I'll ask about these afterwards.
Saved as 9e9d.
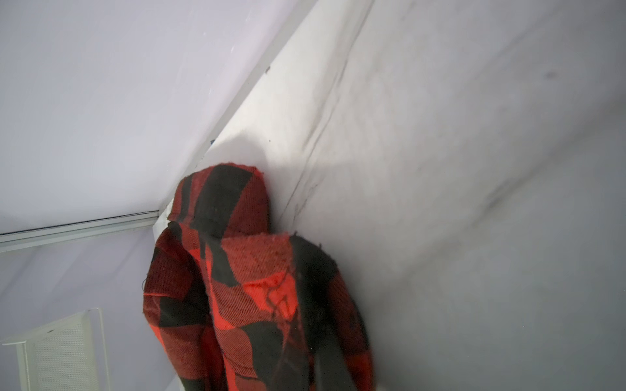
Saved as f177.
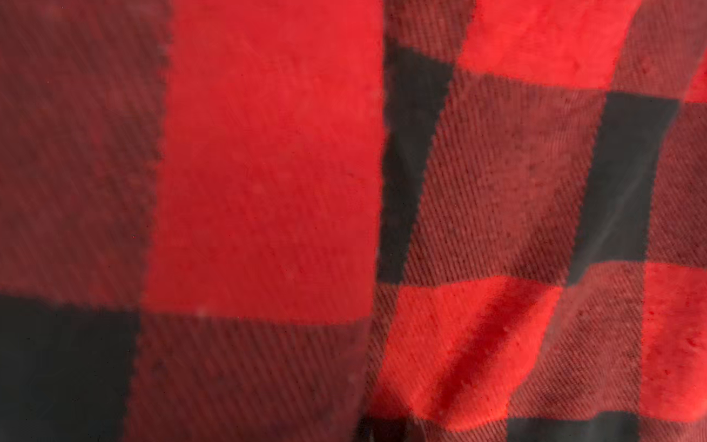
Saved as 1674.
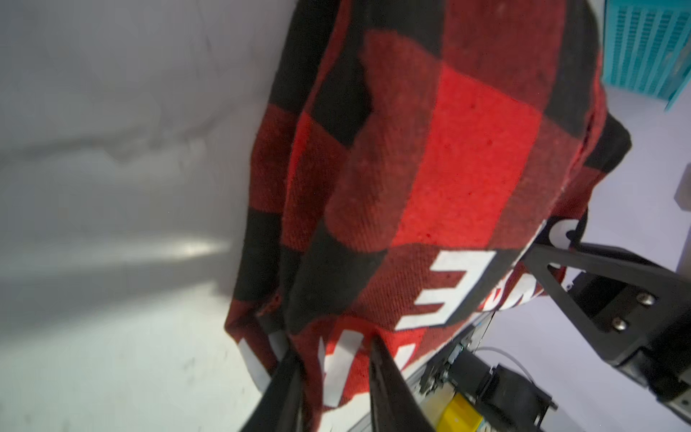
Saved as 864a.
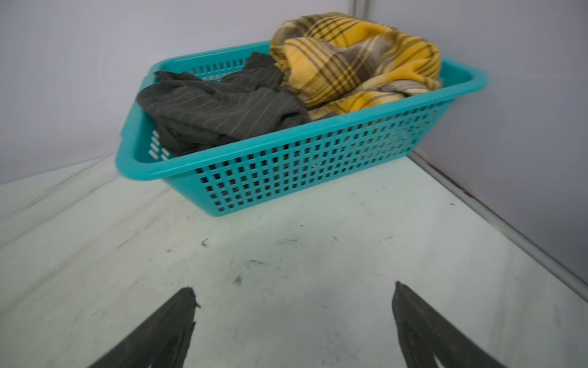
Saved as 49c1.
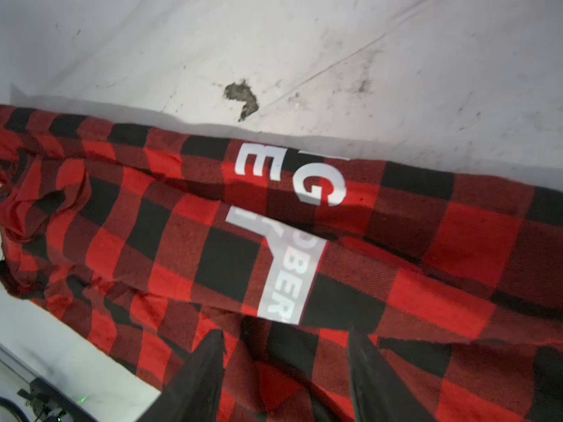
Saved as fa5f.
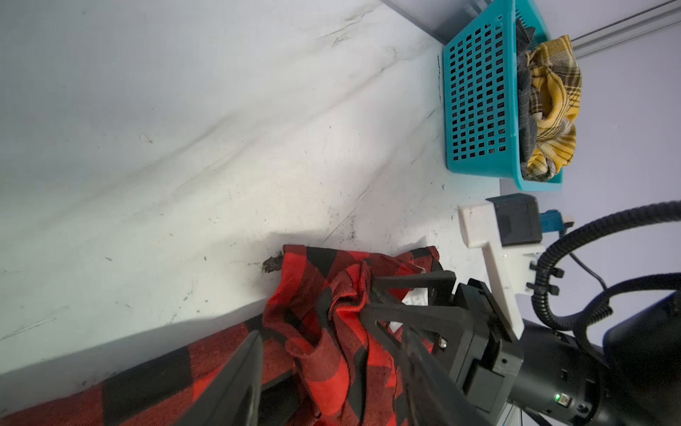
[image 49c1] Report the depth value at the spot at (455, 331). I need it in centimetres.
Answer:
11.1
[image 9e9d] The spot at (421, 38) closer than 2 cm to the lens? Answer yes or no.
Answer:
No.
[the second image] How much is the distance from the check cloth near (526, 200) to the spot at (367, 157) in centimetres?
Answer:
4.2
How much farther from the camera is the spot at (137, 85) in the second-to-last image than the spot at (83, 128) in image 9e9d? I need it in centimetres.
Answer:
3.6
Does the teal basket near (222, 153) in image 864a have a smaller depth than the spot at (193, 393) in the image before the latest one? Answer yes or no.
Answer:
No.
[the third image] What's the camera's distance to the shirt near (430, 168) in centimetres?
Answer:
6.1
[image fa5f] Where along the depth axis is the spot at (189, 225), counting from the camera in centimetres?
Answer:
16.2
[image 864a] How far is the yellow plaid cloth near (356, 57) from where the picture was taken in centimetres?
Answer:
24.9
